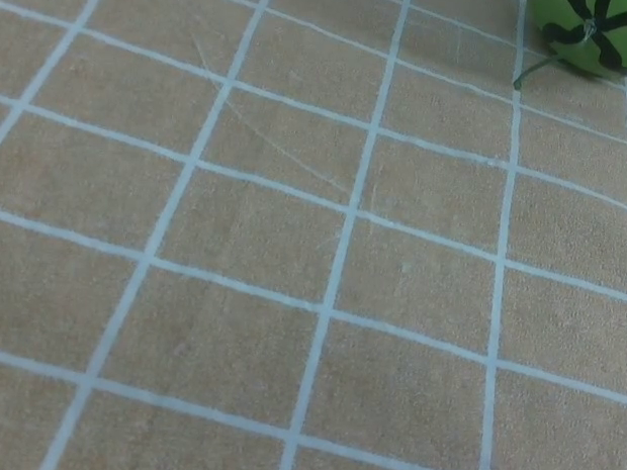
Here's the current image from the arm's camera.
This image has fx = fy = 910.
**Tell me how much more distant the point at (x=365, y=34) is than the point at (x=63, y=92). (in millimeters) Just the number.**
59

**Work out how far the point at (x=117, y=429) is from the camera's viewpoint. (in millimeters) Just the number.**
208

**If I'm looking through this camera, how far away is the point at (x=283, y=368)? (in millimeters) Just the number.**
228

**How far does the camera sit from the point at (x=381, y=22)? (in millimeters) Just the number.**
341

**i need the depth for the point at (x=147, y=370)
(in millimeters) Just the number.**
220

**Depth estimate for the point at (x=429, y=295), please. (in millimeters) Just the number.**
256

**What distance separates the point at (x=283, y=368) from the point at (x=381, y=22)? (in millimeters) Just the number.**
163

